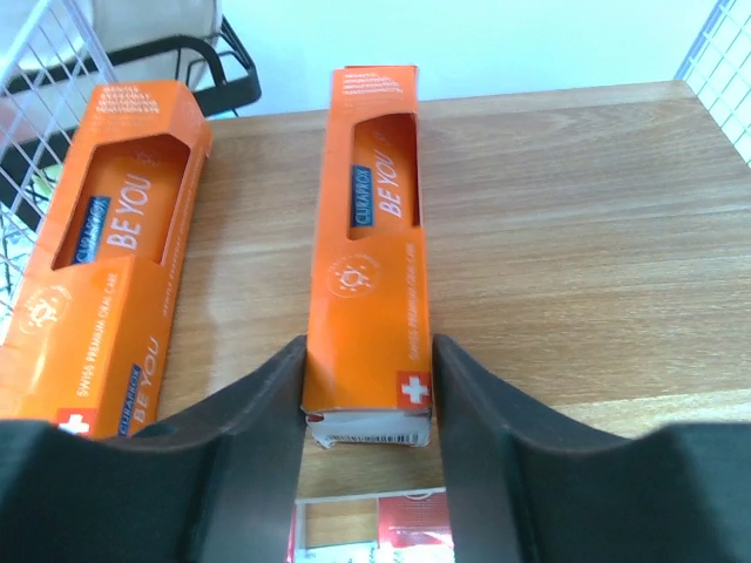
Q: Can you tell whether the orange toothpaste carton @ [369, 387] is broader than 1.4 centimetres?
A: yep
